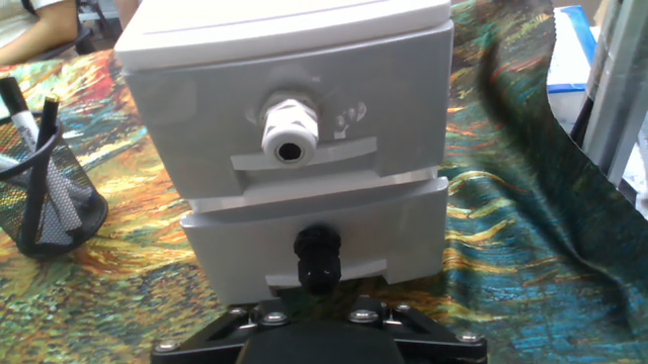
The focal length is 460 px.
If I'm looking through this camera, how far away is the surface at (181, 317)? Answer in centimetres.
35.1 cm
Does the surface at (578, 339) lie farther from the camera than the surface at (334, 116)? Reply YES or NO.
YES
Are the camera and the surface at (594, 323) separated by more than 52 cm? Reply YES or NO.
NO
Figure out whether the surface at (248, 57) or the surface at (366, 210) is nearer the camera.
The surface at (248, 57)
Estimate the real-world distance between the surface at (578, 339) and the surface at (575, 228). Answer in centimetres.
8.8 cm
